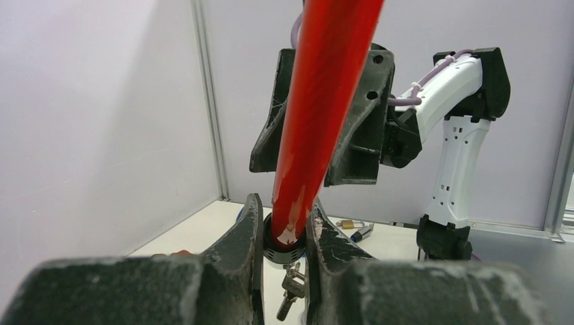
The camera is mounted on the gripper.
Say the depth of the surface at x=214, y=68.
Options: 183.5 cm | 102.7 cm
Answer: 102.7 cm
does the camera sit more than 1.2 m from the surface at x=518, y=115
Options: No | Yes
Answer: No
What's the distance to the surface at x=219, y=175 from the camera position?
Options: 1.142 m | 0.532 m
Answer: 1.142 m
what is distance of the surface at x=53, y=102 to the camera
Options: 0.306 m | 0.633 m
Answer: 0.633 m
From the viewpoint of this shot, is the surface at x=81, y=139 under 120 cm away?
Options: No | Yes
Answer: Yes
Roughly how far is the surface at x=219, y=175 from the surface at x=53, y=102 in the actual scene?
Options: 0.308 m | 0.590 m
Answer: 0.590 m
